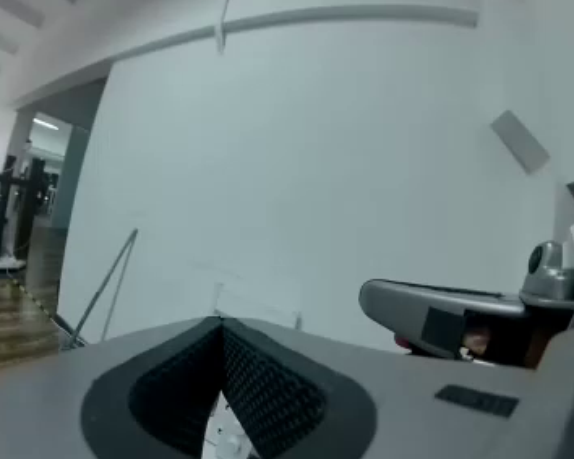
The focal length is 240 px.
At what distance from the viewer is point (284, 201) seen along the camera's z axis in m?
0.94

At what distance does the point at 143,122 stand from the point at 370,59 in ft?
3.88

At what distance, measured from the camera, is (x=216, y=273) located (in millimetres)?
984

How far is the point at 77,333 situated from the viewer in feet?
3.10

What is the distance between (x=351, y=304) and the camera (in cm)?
87.1

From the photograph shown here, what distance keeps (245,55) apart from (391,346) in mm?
1353

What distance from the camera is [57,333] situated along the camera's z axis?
116.5 cm

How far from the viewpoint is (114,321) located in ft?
3.60

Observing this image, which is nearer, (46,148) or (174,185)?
(174,185)

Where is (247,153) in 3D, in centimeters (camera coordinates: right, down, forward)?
(-15.7, -31.6, 97.7)

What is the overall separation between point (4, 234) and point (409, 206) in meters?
3.38

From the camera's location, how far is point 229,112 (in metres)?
1.00

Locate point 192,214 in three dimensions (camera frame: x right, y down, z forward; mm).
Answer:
(-413, -60, 1020)

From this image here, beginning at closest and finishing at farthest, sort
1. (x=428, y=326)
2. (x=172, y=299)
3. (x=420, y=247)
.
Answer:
(x=428, y=326), (x=420, y=247), (x=172, y=299)

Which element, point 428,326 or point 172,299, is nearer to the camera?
point 428,326

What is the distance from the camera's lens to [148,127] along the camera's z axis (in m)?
1.11

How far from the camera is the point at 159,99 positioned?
1.10 metres

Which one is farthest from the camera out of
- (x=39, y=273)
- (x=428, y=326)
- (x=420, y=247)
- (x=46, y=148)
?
(x=46, y=148)

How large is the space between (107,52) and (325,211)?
6.222 ft

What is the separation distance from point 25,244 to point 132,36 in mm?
2274

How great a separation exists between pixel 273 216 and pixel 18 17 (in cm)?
468.0

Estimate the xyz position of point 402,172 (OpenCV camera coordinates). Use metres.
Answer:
(0.412, -0.188, 0.851)

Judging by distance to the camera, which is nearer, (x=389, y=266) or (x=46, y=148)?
(x=389, y=266)
